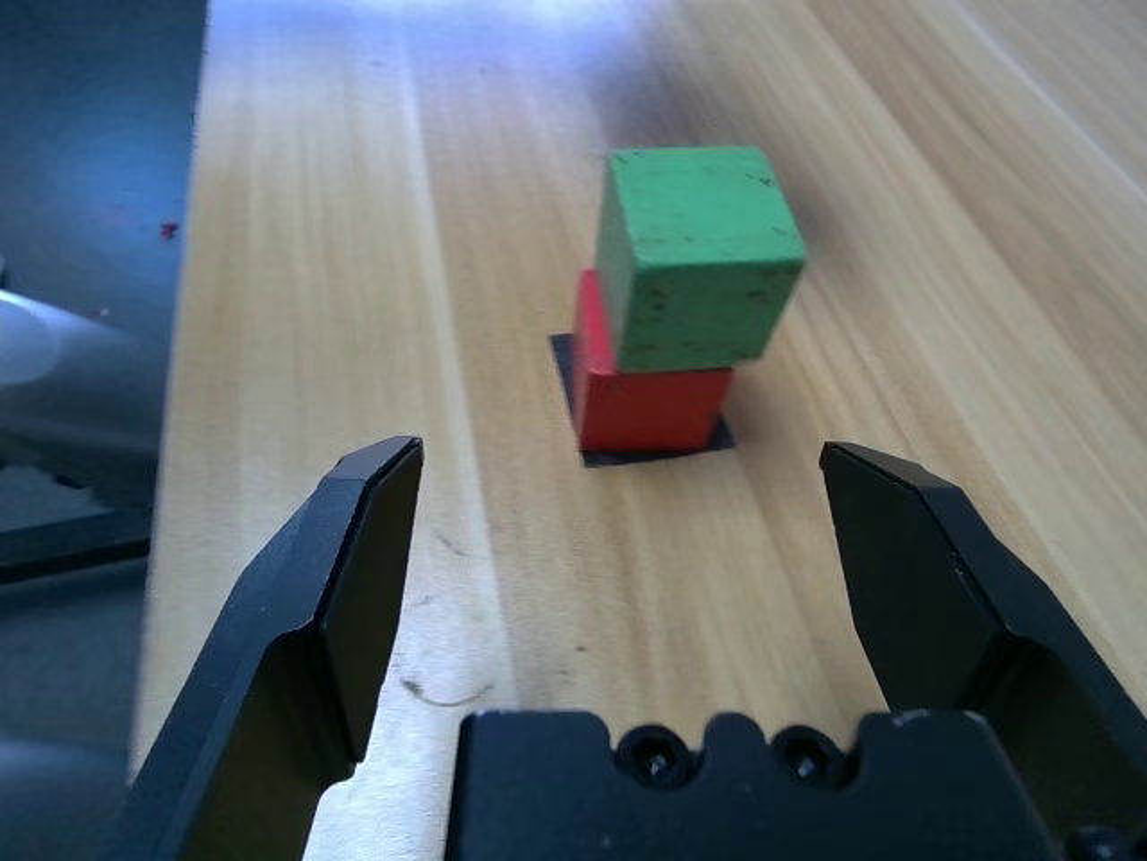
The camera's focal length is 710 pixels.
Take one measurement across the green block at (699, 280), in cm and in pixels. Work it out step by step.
Actual size ≈ 5.3 cm
Opposite edges: (697, 150), (702, 369)
Size in pixels = sqrt((702 - 697)^2 + (369 - 150)^2) = 219 px
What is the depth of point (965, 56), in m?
0.35
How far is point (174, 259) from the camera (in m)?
1.20
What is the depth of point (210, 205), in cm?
25.8
